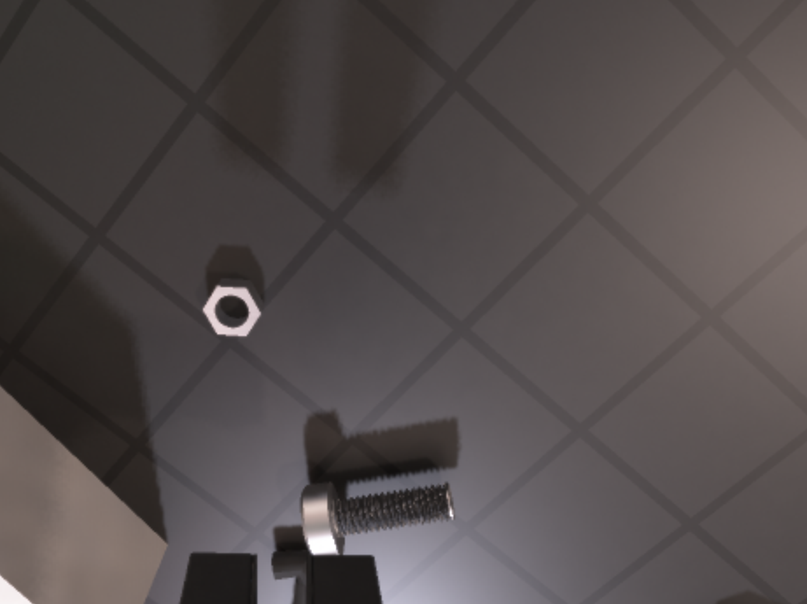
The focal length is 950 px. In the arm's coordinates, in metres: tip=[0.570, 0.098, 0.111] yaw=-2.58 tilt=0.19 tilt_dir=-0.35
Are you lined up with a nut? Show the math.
Nut: pixel (226, 321)
Going straight down, the gripper lands at: (311, 441)
Gap right in the picture ≈ -0.016 m
Gap up in the picture ≈ 0.027 m
Picture right, in the arm's axes = (cos(yaw), sin(yaw)) = (cos(-2.58), sin(-2.58)) = (-0.846, -0.533)
Picture up, in the arm's axes = (-sin(yaw), cos(yaw)) = (0.533, -0.846)
Move = gap right × picture right + gap up × picture up = -0.016 × (-0.846, -0.533) + 0.027 × (0.533, -0.846) = (0.028, -0.014) m
New position = tip + move = (0.570, 0.098) + (0.028, -0.014) = (0.598, 0.084) m
Length of the move = √(0.028² + (-0.014)²) = 0.031 m
Lined up (within 0.02 m)? 0.031 ≥ 0.02, so no
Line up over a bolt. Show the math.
Bolt: pixel (366, 513)
Going straight down, the gripper lands at: (311, 441)
Gap right in the picture ≈ 0.013 m
Gap up in the picture ≈ -0.009 m
Picture right, in the arm's axes = (cos(yaw), sin(yaw)) = (cos(-2.58), sin(-2.58)) = (-0.846, -0.533)
Picture up, in the arm's axes = (-sin(yaw), cos(yaw)) = (0.533, -0.846)
Move = gap right × picture right + gap up × picture up = 0.013 × (-0.846, -0.533) + (-0.009) × (0.533, -0.846) = (-0.016, 0.001) m
New position = tip + move = (0.570, 0.098) + (-0.016, 0.001) = (0.554, 0.099) m
Length of the move = √((-0.016)² + 0.001²) = 0.016 m
Already lined up (within 0.02 m)? 0.016 < 0.02, so yes
